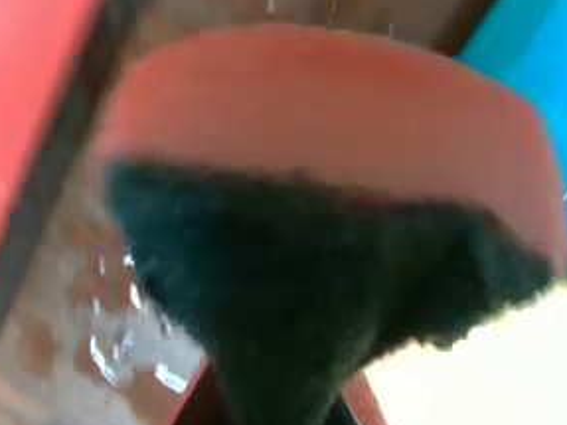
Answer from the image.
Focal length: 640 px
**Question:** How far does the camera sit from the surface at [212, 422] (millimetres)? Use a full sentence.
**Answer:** The surface at [212, 422] appears at a camera distance of 73 millimetres.

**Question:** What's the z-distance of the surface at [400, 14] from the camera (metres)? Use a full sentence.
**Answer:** From the lens, the surface at [400, 14] is about 0.173 metres away.

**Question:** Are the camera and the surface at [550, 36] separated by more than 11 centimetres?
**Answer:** yes

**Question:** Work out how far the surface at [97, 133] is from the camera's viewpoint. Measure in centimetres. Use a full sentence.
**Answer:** From the lens, the surface at [97, 133] is about 20.9 centimetres away.

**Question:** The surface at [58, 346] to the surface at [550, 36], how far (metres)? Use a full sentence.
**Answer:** In the real scene, the surface at [58, 346] and the surface at [550, 36] are separated by 0.199 metres, point to point.

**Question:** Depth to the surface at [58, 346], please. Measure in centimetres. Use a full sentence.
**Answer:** The z-distance from the camera to the surface at [58, 346] is 24.5 centimetres.

